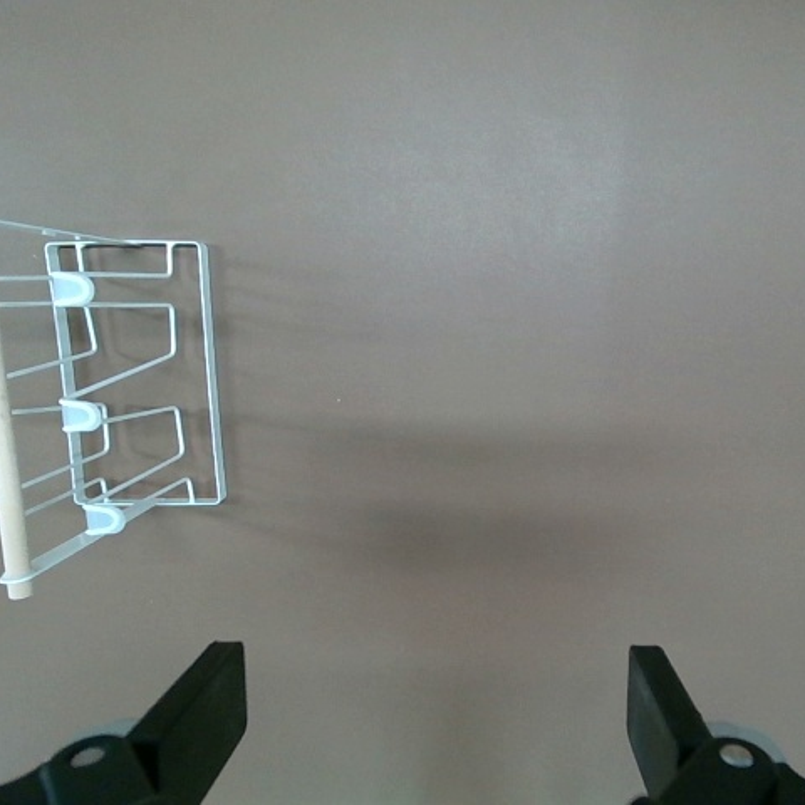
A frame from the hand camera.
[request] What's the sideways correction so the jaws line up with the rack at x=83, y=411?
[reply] 0.24 m to the left
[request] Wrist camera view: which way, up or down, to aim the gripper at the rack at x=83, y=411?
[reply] Up
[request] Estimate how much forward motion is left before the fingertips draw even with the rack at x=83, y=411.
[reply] Roughly 0.24 m
